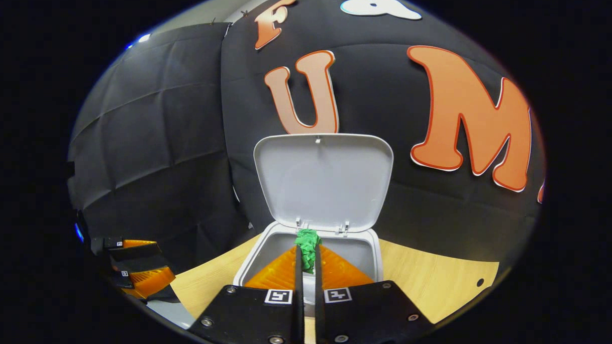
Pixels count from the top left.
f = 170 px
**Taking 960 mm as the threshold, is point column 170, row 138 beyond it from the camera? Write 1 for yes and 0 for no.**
0

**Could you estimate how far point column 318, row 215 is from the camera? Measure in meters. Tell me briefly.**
The camera is separated from point column 318, row 215 by 0.298 m.

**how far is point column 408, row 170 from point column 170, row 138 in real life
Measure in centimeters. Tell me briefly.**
Measured point to point, point column 170, row 138 and point column 408, row 170 are 93.1 cm apart.

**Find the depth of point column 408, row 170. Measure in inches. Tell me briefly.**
The z-distance from the camera to point column 408, row 170 is 13.9 in.

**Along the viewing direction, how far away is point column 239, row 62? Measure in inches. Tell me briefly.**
Point column 239, row 62 sits 20.3 in from the camera.

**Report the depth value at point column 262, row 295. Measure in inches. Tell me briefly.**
Point column 262, row 295 sits 2.2 in from the camera.

